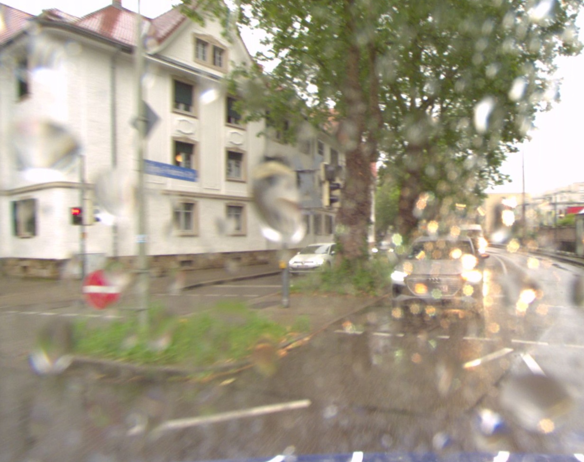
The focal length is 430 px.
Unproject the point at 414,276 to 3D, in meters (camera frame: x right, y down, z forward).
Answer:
(2.55, 0.93, 8.47)

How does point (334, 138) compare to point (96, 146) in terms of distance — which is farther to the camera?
point (334, 138)

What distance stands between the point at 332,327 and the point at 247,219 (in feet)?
56.5

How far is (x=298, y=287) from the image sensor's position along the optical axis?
44.5 ft

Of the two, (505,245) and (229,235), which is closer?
(229,235)

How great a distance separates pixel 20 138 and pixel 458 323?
67.1 feet

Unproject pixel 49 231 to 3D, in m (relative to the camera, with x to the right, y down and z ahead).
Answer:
(-9.29, 0.05, 18.84)

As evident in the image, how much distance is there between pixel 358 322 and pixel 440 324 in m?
1.63

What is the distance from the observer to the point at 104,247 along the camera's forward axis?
19.7 metres

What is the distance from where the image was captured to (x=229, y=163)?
28.3 meters

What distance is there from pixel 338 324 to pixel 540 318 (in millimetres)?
4166

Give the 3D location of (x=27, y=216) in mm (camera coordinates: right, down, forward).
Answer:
(-11287, -604, 21094)

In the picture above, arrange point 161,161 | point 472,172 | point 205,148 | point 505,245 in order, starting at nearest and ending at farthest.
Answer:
1. point 161,161
2. point 205,148
3. point 472,172
4. point 505,245

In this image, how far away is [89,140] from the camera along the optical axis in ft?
63.4

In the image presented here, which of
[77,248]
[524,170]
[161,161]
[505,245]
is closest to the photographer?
[77,248]

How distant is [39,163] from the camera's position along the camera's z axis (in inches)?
765

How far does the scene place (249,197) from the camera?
24944 mm

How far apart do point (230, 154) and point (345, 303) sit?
600 inches

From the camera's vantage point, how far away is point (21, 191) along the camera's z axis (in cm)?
2055

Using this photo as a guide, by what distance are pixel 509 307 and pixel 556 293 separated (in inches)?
135

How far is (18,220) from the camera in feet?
68.8

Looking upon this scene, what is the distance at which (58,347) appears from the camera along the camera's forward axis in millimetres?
6118

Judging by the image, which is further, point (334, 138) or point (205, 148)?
point (334, 138)
